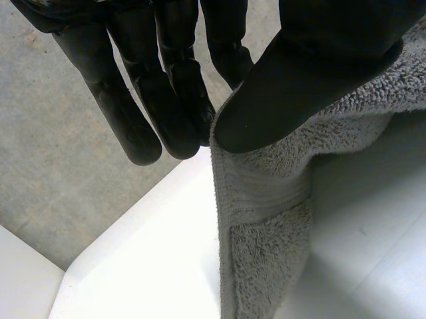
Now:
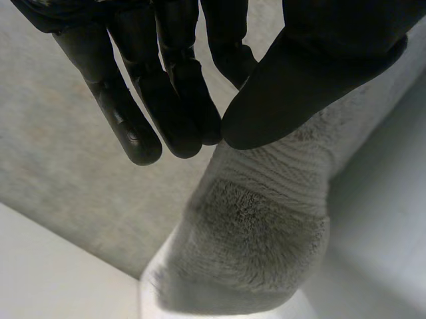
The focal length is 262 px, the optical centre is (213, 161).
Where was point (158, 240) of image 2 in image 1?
[97, 229]
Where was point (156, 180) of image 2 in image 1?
[106, 161]
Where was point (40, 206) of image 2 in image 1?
out of view
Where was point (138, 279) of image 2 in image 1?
[64, 270]
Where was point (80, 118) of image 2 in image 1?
[27, 73]
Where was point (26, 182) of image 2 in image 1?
out of view
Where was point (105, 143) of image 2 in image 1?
[53, 108]
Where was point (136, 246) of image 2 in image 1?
[69, 232]
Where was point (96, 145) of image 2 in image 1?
[41, 108]
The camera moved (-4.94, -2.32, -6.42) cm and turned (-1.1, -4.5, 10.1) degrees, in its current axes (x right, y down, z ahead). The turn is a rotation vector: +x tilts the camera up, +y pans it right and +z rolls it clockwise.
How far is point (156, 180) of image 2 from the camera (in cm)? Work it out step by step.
In image 1: (106, 161)
Lens distortion: small
With the camera's turn undone = (106, 161) rotated by (1.1, 4.5, -10.1) degrees = (130, 173)
Disparity in x = 130 - 156 = -26 px
Pixels from centre = 130 - 213 = -83 px
Depth = (focal length * move right - pixels from centre * move ahead) / disparity = (262 * (-4.94) - (-83) * (-6.42)) / (-26) = (-1294.28 - 532.86) / (-26) = -1827.14 / (-26) = 70.3 cm
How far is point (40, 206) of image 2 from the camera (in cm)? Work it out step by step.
In image 1: out of view, so can't triangulate
Depth by eye ≈ 62.8 cm
